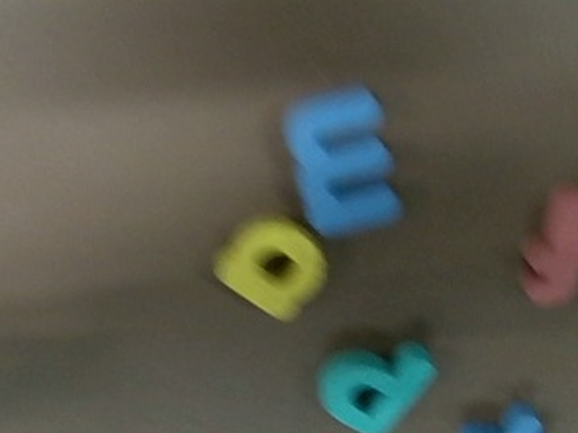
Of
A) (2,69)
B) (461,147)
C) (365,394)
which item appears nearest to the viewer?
(2,69)

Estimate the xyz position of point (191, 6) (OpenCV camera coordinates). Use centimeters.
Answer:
(-2.5, -5.3, 18.8)

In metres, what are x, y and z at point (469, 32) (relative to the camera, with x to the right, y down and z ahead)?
(0.046, -0.048, 0.200)

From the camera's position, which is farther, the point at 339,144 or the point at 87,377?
the point at 87,377

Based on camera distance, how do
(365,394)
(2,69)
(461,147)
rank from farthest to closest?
(365,394)
(461,147)
(2,69)

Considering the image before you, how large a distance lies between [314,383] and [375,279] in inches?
1.54

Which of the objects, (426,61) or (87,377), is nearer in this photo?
(426,61)

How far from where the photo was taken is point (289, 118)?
0.666ft

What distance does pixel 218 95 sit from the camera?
0.198 m

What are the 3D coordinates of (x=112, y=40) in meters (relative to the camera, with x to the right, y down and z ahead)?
(-0.045, -0.045, 0.188)

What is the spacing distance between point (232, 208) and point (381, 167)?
0.042m

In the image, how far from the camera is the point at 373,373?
23.1 centimetres

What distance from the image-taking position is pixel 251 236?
0.209m

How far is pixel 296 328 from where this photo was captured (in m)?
0.230

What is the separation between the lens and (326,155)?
0.657 ft

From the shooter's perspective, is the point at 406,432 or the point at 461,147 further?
the point at 406,432

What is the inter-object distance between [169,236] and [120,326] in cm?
3.3

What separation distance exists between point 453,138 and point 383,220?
3.0 cm

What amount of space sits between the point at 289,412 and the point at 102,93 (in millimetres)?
115

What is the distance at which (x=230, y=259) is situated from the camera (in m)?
0.212

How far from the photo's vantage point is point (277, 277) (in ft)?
0.717

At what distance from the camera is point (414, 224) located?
220 millimetres
